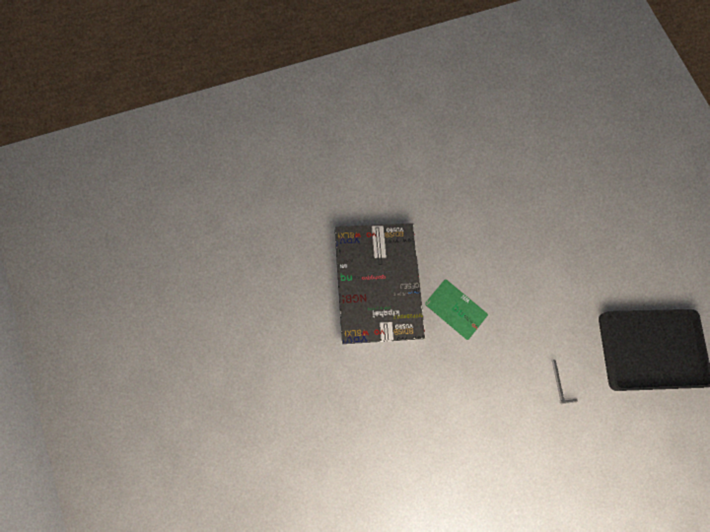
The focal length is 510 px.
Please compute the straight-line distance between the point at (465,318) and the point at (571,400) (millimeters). 194 millimeters
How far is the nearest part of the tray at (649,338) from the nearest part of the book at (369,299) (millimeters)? 278 millimeters
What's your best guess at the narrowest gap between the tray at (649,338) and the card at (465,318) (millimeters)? 176 millimeters
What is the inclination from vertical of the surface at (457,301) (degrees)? 90°
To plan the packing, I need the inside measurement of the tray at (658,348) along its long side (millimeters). 147 millimeters
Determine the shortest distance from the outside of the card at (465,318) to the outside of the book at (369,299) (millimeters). 8 millimeters
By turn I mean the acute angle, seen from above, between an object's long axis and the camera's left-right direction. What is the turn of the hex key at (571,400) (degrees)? 83°
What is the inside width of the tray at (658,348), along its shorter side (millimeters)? 112 millimeters
